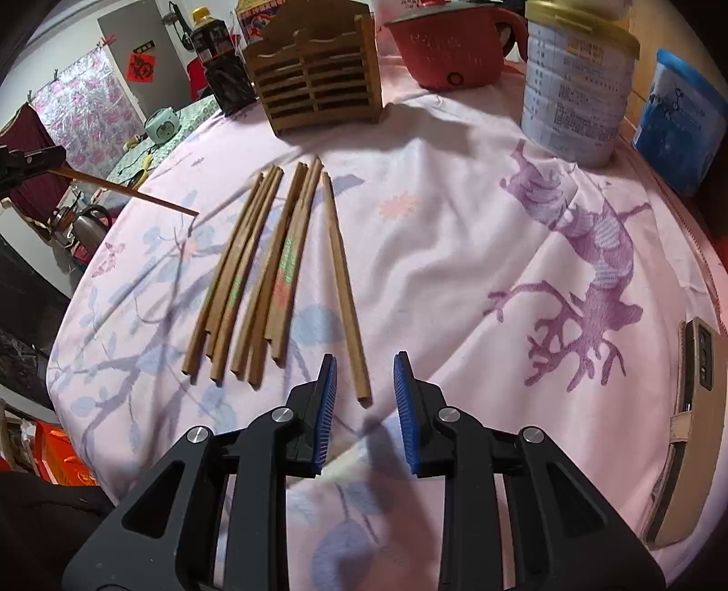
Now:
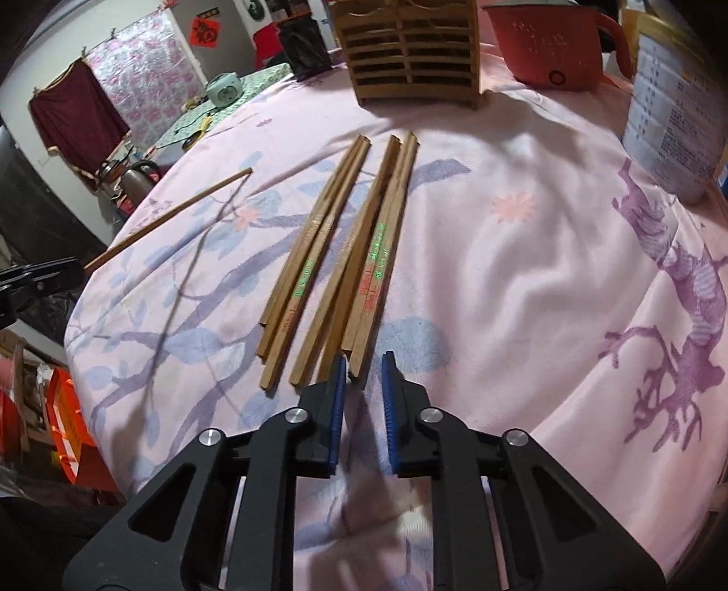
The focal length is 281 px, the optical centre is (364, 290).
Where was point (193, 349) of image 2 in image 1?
[158, 363]
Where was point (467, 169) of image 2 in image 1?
[361, 181]
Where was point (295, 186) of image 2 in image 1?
[224, 218]
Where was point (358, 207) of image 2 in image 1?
[273, 228]
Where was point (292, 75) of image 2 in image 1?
[221, 111]
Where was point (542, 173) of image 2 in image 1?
[427, 172]
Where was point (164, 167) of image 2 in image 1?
[111, 210]
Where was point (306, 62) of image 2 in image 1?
[232, 97]
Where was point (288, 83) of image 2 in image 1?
[217, 120]
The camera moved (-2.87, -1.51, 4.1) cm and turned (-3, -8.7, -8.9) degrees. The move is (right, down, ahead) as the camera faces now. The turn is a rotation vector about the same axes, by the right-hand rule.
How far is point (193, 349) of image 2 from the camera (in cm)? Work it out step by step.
In image 1: (158, 363)
Lens distortion: too large to triangulate
Depth by eye: about 15.8 cm
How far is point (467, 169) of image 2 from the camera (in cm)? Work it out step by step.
In image 1: (361, 181)
Lens distortion: too large to triangulate
Depth by eye: about 18.5 cm
